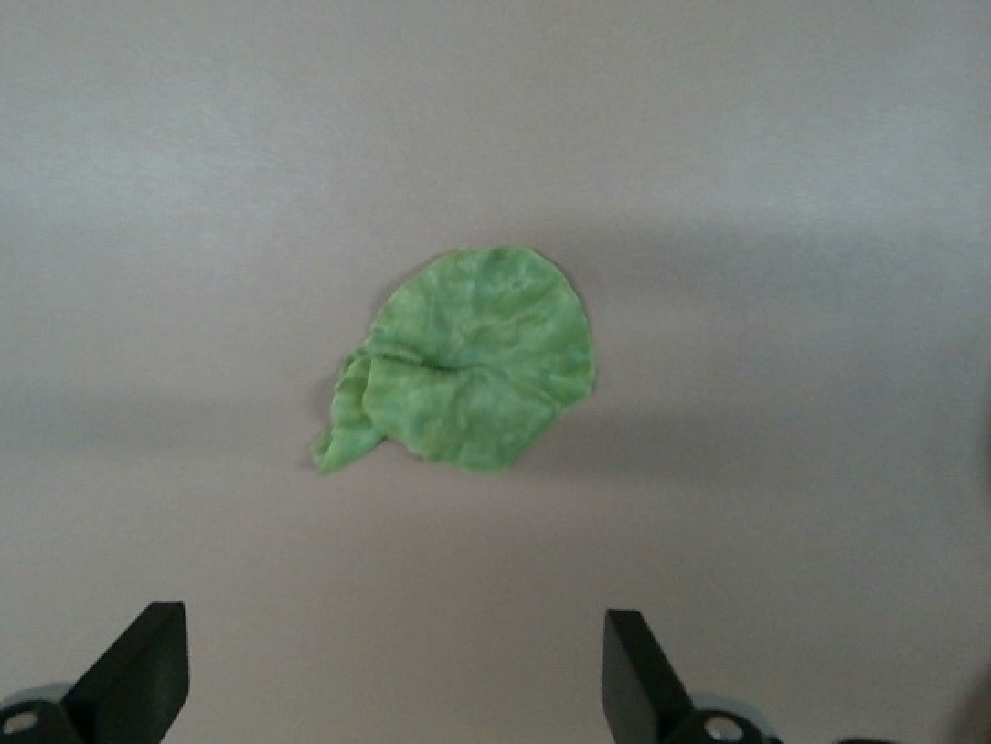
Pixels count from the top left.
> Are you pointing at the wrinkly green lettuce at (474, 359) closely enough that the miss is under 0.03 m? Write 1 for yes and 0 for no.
0
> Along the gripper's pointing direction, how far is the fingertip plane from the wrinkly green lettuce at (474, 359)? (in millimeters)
184 mm.
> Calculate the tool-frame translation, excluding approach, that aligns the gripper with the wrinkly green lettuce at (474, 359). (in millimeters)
26 mm right, 54 mm up.
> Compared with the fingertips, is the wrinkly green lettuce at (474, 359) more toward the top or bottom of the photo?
Top.
